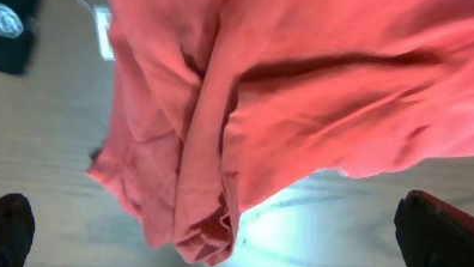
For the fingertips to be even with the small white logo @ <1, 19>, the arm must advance 15.5 centimeters.
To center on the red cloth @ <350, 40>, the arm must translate right.
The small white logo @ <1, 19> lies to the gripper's left.
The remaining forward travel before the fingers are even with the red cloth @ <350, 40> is 14.2 centimeters.
